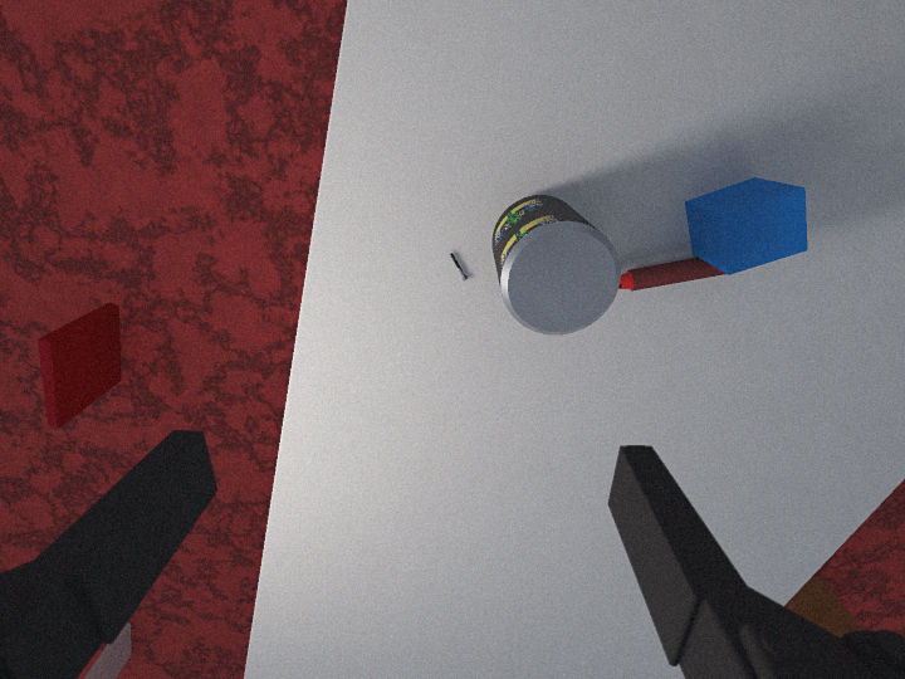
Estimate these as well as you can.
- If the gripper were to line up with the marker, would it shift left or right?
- Right.
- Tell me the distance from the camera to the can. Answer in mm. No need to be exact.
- 277 millimetres.
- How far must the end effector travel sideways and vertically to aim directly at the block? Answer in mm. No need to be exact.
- Right: 206 millimetres; up: 14 millimetres.
